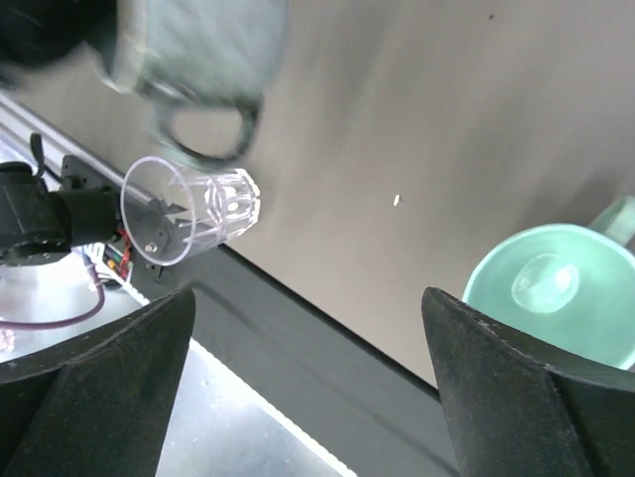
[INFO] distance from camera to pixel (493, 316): 0.248 m.
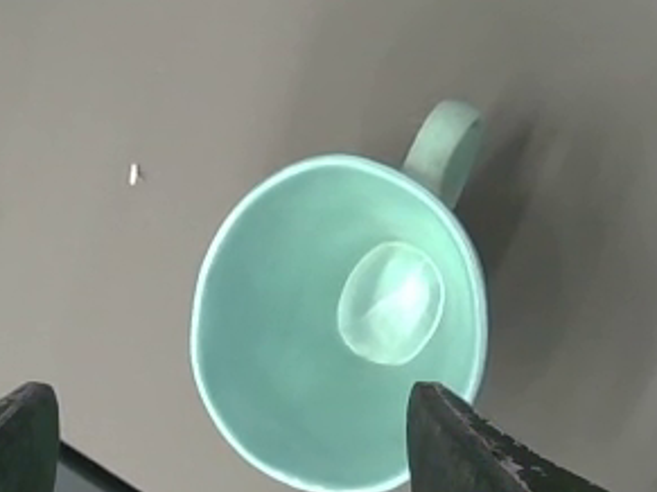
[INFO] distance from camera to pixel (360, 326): 0.301 m.
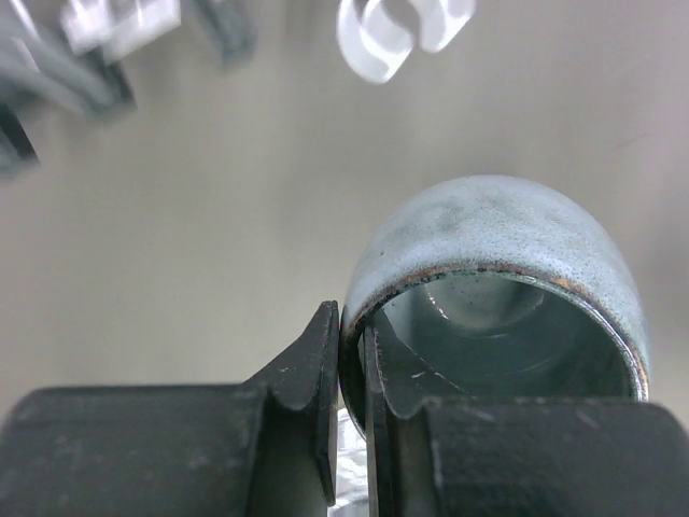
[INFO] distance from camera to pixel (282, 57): 0.246 m.
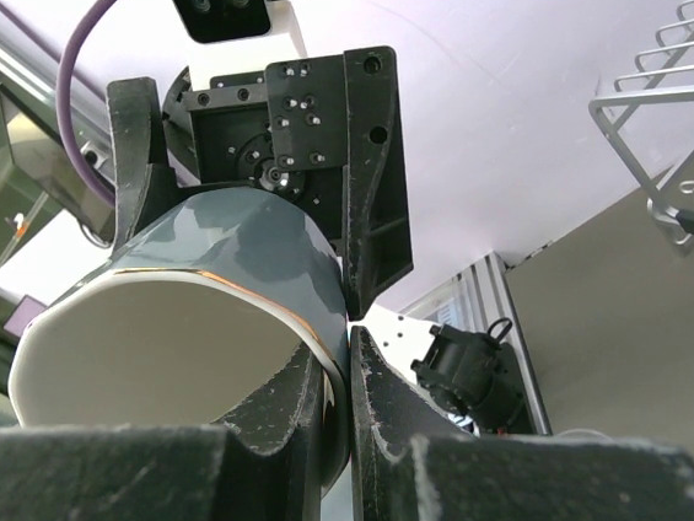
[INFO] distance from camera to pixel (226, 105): 0.235 m.
